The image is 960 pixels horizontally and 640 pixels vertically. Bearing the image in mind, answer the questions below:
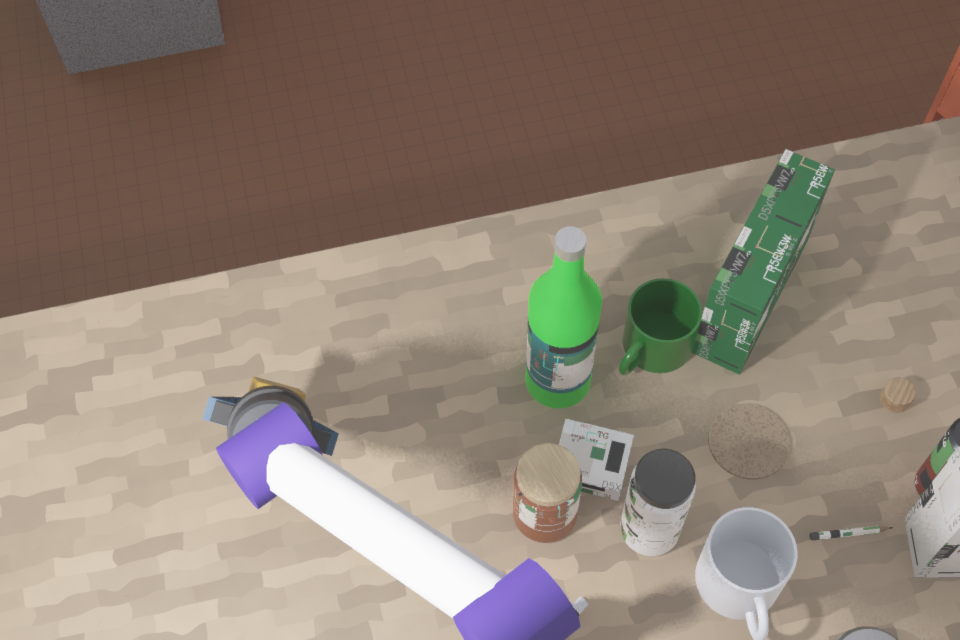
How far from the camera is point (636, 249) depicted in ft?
5.250

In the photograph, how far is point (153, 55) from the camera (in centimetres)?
292.1

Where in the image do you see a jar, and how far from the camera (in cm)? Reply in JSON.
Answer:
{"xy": [546, 492], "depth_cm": 131.8}

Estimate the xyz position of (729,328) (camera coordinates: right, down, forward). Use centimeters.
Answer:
(27.6, 0.9, 144.3)

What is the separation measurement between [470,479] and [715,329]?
1.055 ft

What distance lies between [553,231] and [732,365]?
0.280m

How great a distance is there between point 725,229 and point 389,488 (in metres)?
0.529

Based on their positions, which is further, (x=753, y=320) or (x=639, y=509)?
(x=753, y=320)

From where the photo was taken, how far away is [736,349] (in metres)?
1.472

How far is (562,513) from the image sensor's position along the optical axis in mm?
1343

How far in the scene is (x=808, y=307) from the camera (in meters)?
1.558

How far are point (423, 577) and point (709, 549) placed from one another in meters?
0.500

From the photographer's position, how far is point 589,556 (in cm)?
141.1

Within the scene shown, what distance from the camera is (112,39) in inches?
112.14

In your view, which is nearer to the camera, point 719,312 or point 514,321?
point 719,312

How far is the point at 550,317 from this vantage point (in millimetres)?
1329

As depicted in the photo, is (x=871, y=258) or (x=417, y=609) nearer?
(x=417, y=609)

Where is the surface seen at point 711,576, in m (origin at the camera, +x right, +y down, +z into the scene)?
(0.235, 0.261, 1.325)
